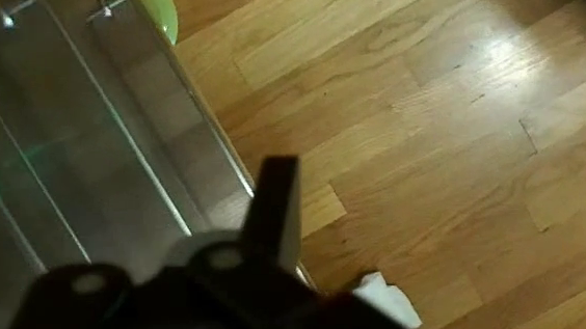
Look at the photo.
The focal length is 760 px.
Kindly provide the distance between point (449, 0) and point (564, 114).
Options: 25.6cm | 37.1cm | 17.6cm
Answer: 25.6cm
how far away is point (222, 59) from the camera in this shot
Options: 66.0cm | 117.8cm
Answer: 117.8cm
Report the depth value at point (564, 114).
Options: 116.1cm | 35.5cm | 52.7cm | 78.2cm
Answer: 116.1cm
